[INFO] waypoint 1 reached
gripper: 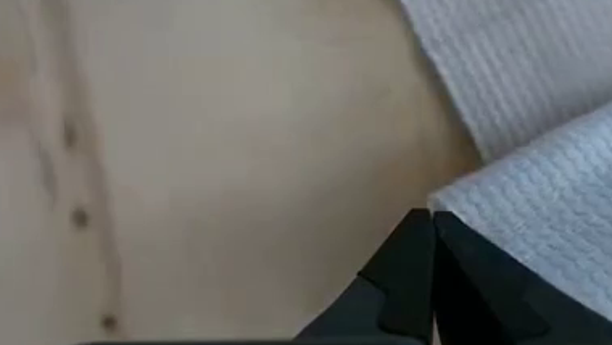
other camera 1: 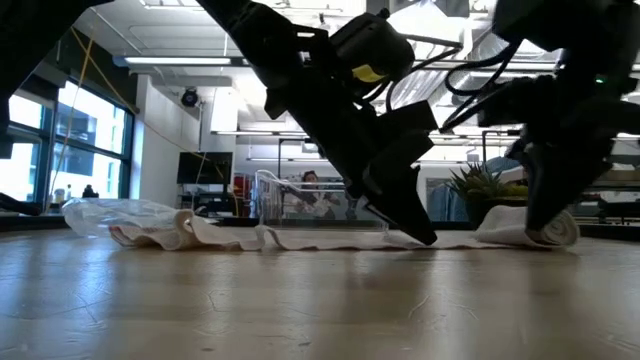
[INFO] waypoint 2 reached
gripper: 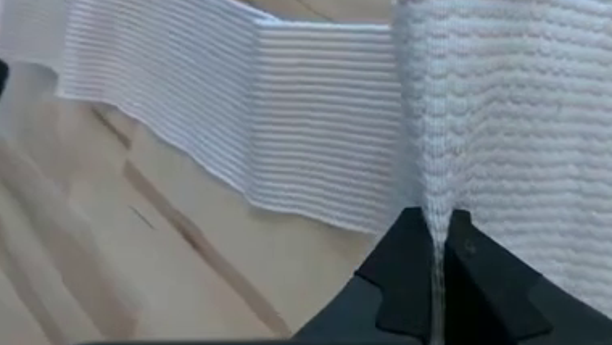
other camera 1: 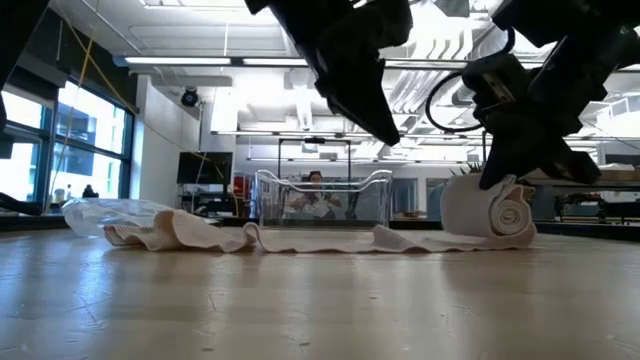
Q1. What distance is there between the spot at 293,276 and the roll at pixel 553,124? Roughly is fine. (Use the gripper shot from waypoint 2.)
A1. 13 centimetres

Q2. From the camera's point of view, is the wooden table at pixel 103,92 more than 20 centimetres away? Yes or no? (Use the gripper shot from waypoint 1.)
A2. No

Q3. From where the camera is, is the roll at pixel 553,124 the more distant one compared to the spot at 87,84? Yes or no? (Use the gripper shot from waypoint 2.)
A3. No

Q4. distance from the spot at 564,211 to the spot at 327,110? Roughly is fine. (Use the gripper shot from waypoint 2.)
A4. 10 centimetres

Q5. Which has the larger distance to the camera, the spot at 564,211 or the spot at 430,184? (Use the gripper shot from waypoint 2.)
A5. The spot at 564,211

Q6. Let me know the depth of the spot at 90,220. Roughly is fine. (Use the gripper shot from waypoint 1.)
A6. 14 centimetres

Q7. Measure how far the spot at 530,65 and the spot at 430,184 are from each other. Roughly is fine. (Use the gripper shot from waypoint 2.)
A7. 4 centimetres

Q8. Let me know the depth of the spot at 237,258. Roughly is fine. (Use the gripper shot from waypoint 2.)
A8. 24 centimetres

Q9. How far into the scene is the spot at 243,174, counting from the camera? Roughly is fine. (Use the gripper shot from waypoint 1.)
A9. 13 centimetres

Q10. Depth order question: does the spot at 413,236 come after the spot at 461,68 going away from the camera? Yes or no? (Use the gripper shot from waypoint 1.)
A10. No

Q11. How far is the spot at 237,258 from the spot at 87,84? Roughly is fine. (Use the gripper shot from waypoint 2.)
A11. 15 centimetres

